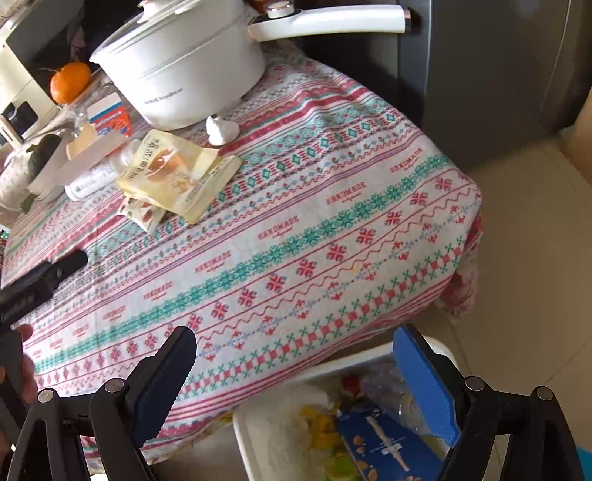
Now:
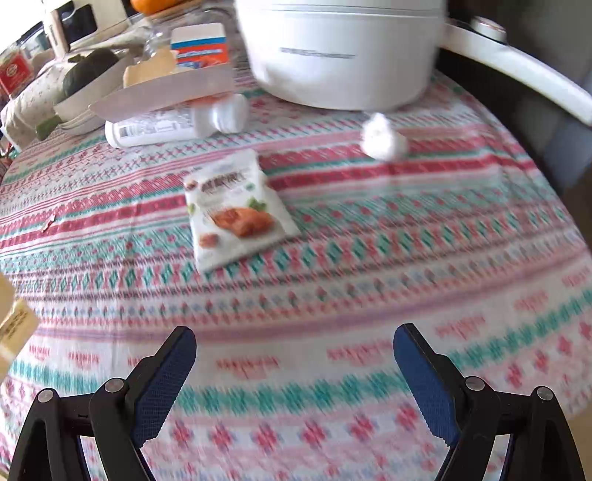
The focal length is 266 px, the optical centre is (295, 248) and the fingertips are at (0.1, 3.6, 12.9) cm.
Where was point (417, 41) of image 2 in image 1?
[225, 53]
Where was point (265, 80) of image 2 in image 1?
[150, 122]
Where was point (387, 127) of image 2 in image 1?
[215, 124]
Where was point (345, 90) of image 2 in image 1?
[192, 109]
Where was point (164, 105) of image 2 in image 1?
[94, 163]
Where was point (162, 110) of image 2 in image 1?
[94, 167]
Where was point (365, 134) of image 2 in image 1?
[209, 133]
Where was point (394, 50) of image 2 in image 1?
[209, 69]
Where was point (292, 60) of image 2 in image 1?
[154, 106]
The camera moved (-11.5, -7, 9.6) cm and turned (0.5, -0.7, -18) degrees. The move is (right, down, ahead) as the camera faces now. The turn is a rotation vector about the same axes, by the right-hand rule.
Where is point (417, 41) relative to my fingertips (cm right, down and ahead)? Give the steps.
In image 1: (225, 53)
Lens distortion: too large to triangulate
Depth: about 16.2 cm
Right of the camera: about 10.7 cm
Down from the camera: about -18.2 cm
From the fingertips = (right, down, depth) - fingertips = (10.7, -18.2, 16.2) - (0.1, 3.6, 12.9) = (10.6, -21.8, 3.3) cm
Between the fingers? no
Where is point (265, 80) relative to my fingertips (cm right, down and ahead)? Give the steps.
In image 1: (150, 122)
Lens distortion: too large to triangulate
Depth: about 23.4 cm
Right of the camera: about -3.1 cm
Down from the camera: about -17.3 cm
From the fingertips = (right, down, depth) - fingertips = (-3.1, -17.3, 23.4) - (0.1, 3.6, 12.9) = (-3.2, -20.9, 10.5) cm
Between the fingers? no
